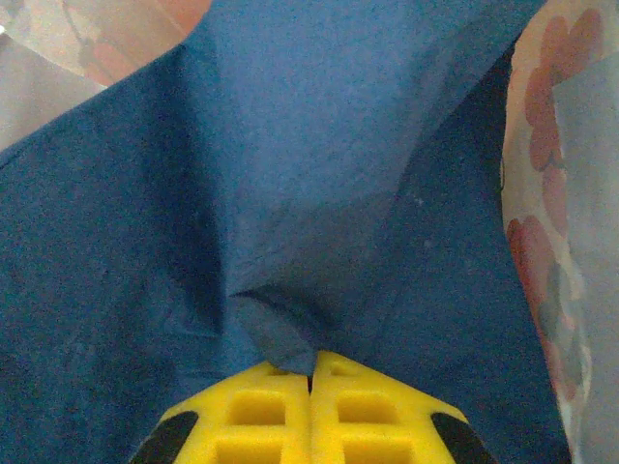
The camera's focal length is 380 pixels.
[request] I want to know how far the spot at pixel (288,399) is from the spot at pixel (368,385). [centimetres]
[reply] 1.6 centimetres
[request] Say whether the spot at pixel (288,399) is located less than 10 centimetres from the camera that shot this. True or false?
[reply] True
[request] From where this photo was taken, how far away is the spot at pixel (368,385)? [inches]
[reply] 2.9 inches
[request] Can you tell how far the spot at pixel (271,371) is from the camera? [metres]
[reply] 0.079 metres
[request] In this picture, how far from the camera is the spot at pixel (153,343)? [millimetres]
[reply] 129 millimetres
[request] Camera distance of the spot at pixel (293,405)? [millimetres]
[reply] 66 millimetres
